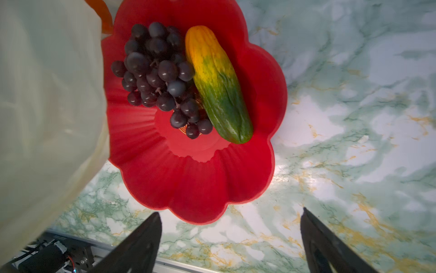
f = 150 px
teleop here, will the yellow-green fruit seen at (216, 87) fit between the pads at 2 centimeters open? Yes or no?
No
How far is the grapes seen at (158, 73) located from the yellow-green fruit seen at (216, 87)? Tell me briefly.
My estimate is 5.6 centimeters.
